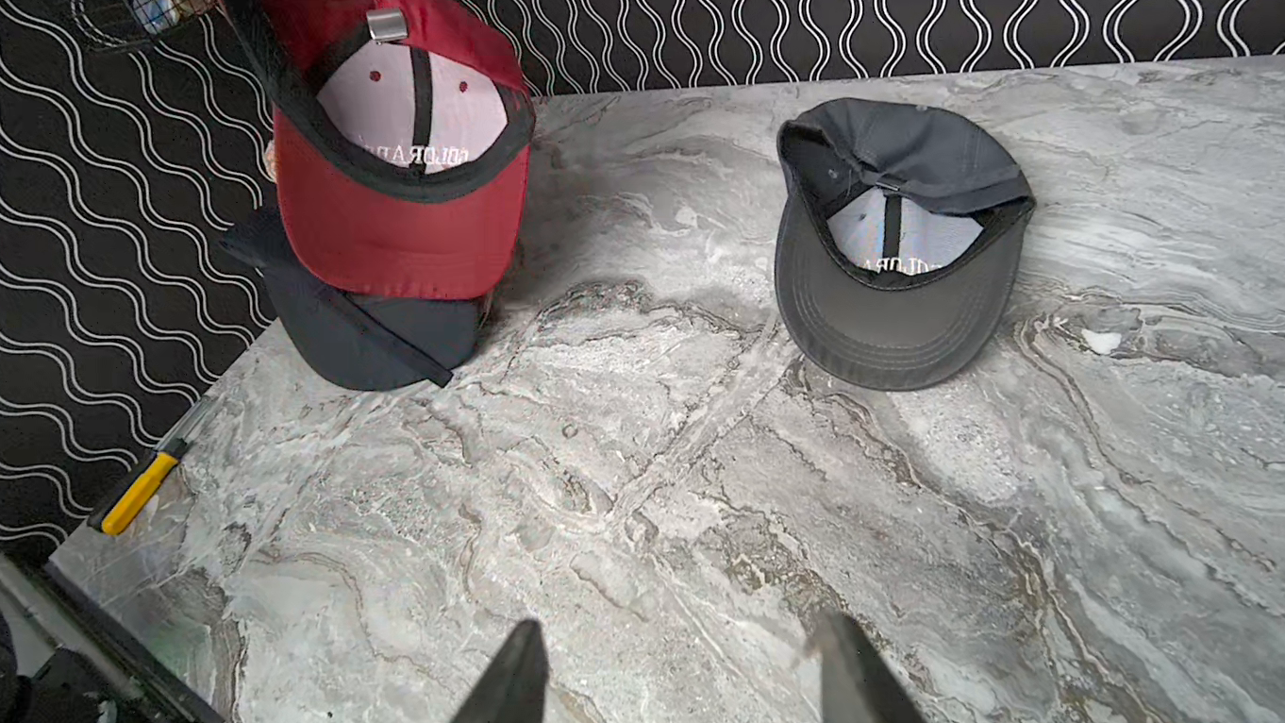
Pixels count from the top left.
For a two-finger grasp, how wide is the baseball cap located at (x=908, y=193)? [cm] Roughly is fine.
17 centimetres
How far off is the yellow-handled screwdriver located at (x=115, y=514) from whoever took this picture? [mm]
572 millimetres
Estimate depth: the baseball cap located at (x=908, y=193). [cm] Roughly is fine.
52 centimetres
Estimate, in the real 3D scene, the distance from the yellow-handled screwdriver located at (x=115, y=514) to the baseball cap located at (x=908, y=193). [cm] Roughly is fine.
75 centimetres
